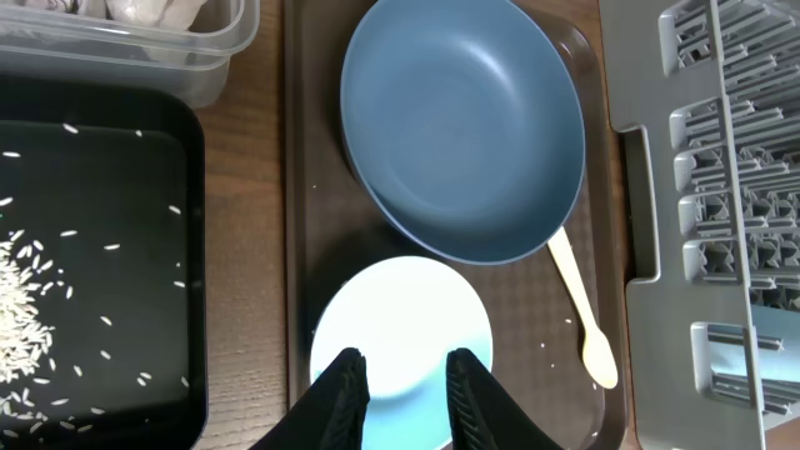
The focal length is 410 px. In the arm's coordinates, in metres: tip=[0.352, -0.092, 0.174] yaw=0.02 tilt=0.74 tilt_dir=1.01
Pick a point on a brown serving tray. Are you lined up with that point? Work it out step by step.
Brown serving tray: at (343, 238)
Spot straight below the gripper: (271, 313)
Error right in the picture ≈ 0.044 m
Error up in the picture ≈ 0.050 m
Picture right, in the arm's axes = (cos(yaw), sin(yaw)) = (cos(0.02), sin(0.02)) = (1.000, 0.020)
Picture up, in the arm's axes = (-sin(yaw), cos(yaw)) = (-0.020, 1.000)
Move = error right * picture right + error up * picture up = 0.044 * (1.000, 0.020) + 0.050 * (-0.020, 1.000) = (0.043, 0.051) m
New position = tip + move = (0.352, -0.092) + (0.043, 0.051) = (0.395, -0.041) m
Length of the move = sqrt(0.043^2 + 0.051^2) = 0.067 m
Lined up (within 0.02 m)? 0.067 >= 0.02, so no
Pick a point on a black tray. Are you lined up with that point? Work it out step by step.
Black tray: at (95, 181)
Spot straight below the gripper: (271, 313)
Error right in the picture ≈ -0.099 m
Error up in the picture ≈ 0.073 m
Picture right, in the arm's axes = (cos(yaw), sin(yaw)) = (cos(0.02), sin(0.02)) = (1.000, 0.020)
Picture up, in the arm's axes = (-sin(yaw), cos(yaw)) = (-0.020, 1.000)
Move = error right * picture right + error up * picture up = -0.099 * (1.000, 0.020) + 0.073 * (-0.020, 1.000) = (-0.100, 0.071) m
New position = tip + move = (0.352, -0.092) + (-0.100, 0.071) = (0.252, -0.021) m
Length of the move = sqrt((-0.100)^2 + 0.071^2) = 0.123 m
Lined up (within 0.02 m)? 0.123 >= 0.02, so no
